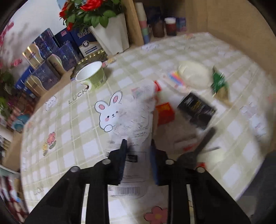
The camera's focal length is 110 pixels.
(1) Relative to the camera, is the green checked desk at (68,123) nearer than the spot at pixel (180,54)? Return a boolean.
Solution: True
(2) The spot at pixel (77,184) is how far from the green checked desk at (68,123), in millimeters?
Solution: ~234 mm.
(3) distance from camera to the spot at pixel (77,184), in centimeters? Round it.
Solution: ~5 cm.
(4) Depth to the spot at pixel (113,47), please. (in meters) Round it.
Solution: ~0.41 m.
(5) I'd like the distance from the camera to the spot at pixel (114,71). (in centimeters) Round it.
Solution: ~31 cm.
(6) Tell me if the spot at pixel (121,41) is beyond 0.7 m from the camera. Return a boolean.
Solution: False
